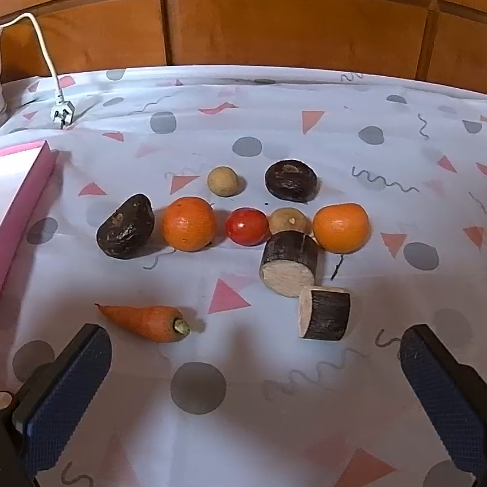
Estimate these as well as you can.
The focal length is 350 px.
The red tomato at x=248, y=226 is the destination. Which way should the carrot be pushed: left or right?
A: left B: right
B
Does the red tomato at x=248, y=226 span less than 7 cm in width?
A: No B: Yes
B
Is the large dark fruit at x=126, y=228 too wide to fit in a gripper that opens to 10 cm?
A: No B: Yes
A
